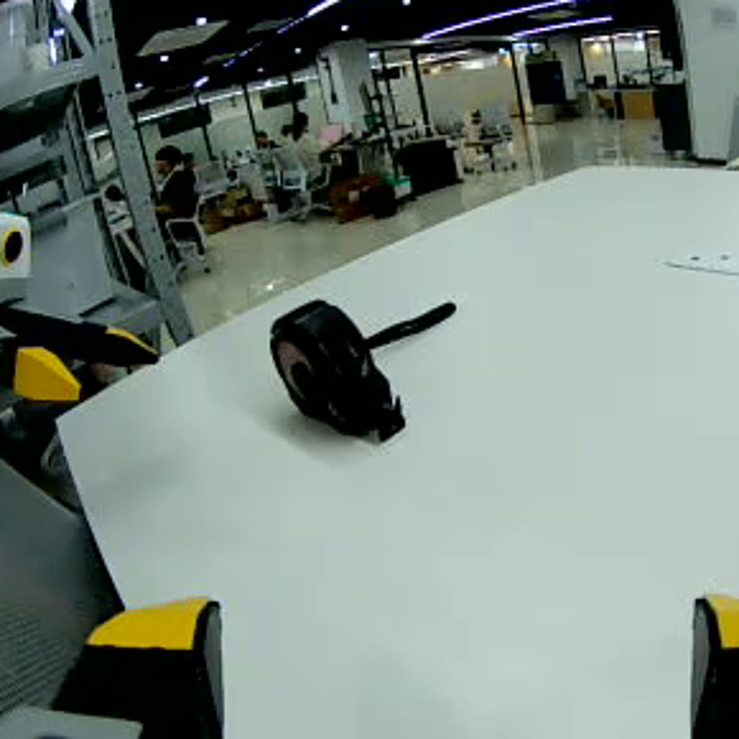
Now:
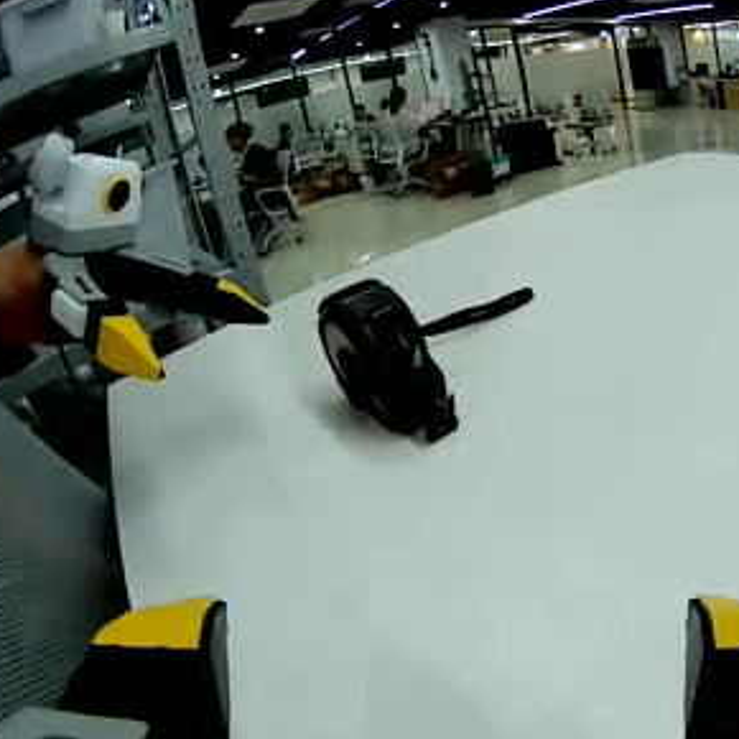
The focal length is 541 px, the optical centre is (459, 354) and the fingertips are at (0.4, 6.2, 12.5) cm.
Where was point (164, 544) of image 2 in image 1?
[147, 551]
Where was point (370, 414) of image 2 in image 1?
[326, 421]
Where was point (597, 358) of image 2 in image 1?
[523, 359]
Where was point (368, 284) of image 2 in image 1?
[316, 304]
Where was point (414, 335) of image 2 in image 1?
[361, 347]
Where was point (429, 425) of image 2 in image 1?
[381, 426]
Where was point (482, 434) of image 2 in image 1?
[428, 440]
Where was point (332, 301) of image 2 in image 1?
[285, 321]
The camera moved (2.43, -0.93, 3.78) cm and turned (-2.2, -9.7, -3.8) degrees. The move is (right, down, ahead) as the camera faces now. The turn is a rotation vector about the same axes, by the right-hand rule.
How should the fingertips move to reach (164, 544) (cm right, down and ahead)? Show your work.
Match in image 1: (147, 551)
Lens distortion: too large to triangulate
Estimated depth ~ 27.4 cm
Right of the camera ~ -17.6 cm
Down from the camera ~ 11.3 cm
Offset = (right, down, depth) - fingertips = (-17.6, 11.3, 27.4) - (0.4, 6.2, 12.5) = (-18.0, 5.1, 14.9) cm
Would the fingertips close on that exact spot? no
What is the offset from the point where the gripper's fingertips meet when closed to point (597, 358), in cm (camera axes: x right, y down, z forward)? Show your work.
Match in image 1: (523, 359)
Lens distortion: too large to triangulate
Estimated depth ~ 36.8 cm
Right of the camera ~ 9.6 cm
Down from the camera ~ 0.2 cm
Offset = (right, down, depth) - fingertips = (9.6, 0.2, 36.8) - (0.4, 6.2, 12.5) = (9.2, -6.0, 24.3) cm
Would the fingertips close on that exact spot? no
